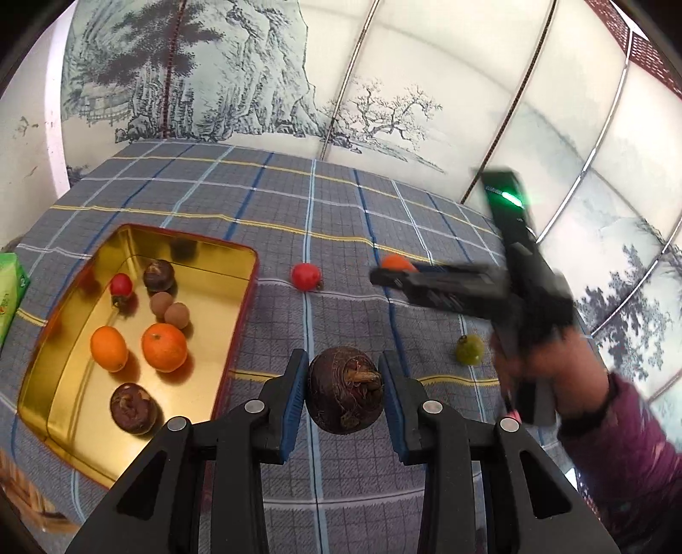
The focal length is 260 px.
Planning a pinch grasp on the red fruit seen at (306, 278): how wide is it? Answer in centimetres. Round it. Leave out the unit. 3
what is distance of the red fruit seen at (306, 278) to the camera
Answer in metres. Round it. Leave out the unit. 0.28
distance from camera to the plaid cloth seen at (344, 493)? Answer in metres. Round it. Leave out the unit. 0.16
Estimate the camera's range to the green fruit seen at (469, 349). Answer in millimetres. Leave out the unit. 271
